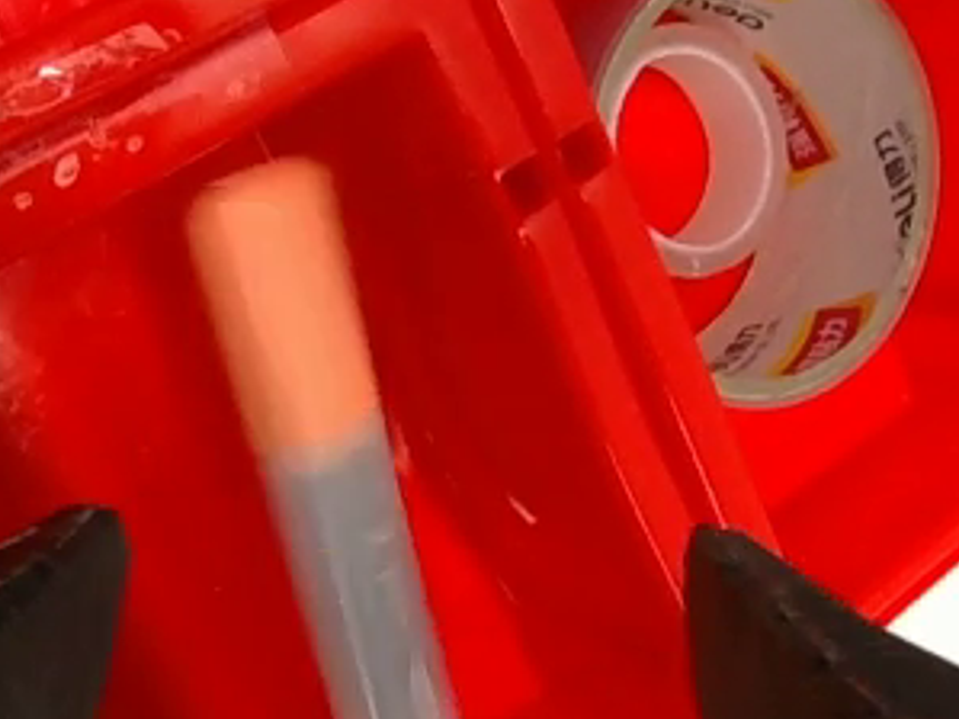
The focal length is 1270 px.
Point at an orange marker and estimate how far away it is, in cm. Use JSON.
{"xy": [264, 226], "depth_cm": 19.3}
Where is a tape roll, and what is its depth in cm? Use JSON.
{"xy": [841, 242], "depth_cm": 26.3}
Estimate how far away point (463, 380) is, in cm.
21.2
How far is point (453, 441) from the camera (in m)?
0.229
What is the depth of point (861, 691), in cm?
9.2
